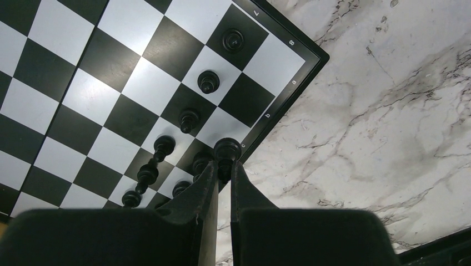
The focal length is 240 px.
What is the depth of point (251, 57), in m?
0.169
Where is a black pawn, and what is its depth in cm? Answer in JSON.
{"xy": [189, 120], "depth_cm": 17.8}
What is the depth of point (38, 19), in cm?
15.2
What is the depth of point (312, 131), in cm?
21.4
